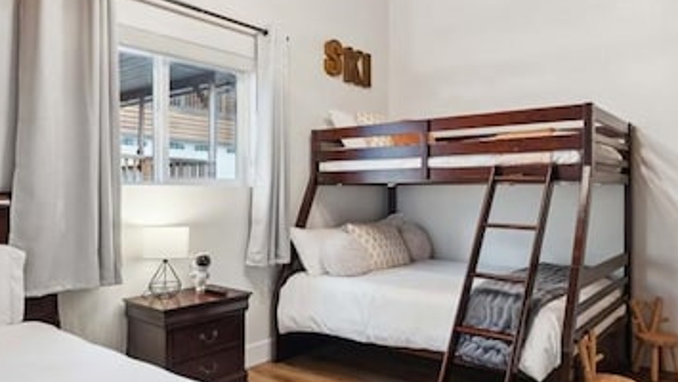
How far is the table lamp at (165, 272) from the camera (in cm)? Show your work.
Edges: (165, 224), (165, 295)
True size ≈ 38.1 cm
Apparent size = 295 − 224 = 71 px
Focal length ≈ 550 px
Depth = focal length × true size / apparent size = 550 × 38.1 / 71 = 295.1 cm
